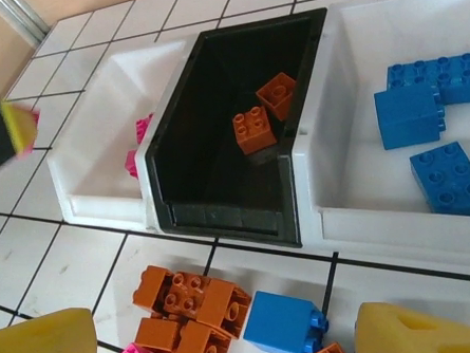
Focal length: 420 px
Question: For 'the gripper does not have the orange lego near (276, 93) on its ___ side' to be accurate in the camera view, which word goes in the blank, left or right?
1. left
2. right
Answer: 1

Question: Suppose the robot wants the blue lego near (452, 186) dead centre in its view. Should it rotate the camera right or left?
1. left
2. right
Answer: 2

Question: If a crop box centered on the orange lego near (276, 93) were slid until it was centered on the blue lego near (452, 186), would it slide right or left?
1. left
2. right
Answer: 2

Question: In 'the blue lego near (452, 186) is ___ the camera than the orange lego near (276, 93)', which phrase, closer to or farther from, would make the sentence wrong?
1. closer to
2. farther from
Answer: 2

